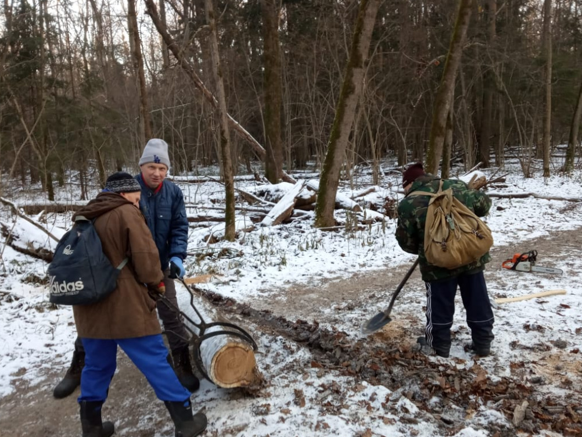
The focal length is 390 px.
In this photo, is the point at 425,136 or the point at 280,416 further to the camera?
the point at 425,136

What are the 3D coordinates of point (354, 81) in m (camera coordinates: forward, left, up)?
(8.41, -1.34, 2.93)

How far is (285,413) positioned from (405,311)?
92.5 inches

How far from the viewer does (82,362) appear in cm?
366

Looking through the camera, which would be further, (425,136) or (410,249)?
(425,136)

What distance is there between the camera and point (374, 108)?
1795 centimetres

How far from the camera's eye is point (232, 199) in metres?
8.03

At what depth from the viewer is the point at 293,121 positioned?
24.2 meters

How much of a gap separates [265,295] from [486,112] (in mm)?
20055

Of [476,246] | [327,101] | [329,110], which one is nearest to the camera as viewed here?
[476,246]

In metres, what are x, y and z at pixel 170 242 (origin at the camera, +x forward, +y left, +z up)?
(3.43, 1.05, -0.20)

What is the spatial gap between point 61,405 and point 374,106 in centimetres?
1633

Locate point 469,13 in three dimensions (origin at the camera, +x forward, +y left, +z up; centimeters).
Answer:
(1022, -462, 531)

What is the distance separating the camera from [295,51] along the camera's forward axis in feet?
66.3

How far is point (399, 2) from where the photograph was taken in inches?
673

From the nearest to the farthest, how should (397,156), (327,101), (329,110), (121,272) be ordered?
(121,272) < (327,101) < (329,110) < (397,156)

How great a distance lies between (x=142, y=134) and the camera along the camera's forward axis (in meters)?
8.20

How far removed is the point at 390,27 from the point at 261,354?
56.8ft

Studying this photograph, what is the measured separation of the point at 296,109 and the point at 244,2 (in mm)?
8219

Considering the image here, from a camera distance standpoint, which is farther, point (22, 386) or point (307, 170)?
point (307, 170)

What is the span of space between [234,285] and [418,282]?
9.07ft

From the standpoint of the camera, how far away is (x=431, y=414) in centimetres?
277

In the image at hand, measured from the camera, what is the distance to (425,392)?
3005mm
